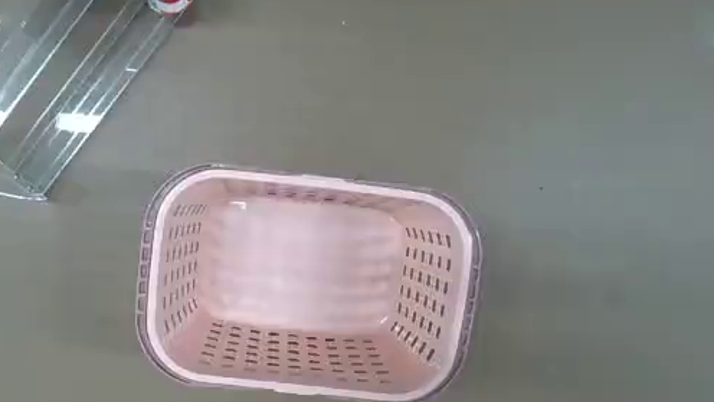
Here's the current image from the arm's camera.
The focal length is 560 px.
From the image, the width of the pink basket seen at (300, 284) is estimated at 198 millimetres.
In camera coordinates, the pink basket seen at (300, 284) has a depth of 666 millimetres.
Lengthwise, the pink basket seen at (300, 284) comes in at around 297 millimetres.
